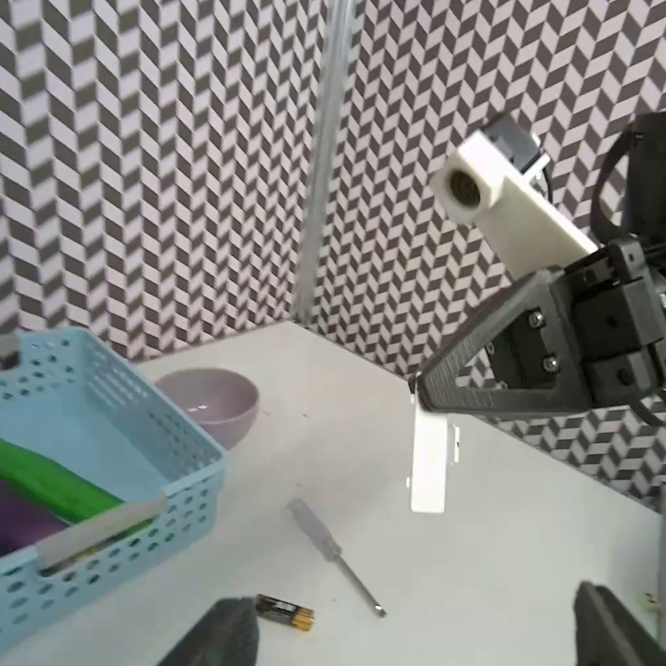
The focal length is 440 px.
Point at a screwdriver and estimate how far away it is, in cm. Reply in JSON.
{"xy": [304, 516], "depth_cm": 45.4}
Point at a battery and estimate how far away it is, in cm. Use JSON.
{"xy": [278, 610], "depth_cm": 36.5}
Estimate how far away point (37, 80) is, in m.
0.461
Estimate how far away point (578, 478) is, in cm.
63.0
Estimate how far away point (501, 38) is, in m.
0.638
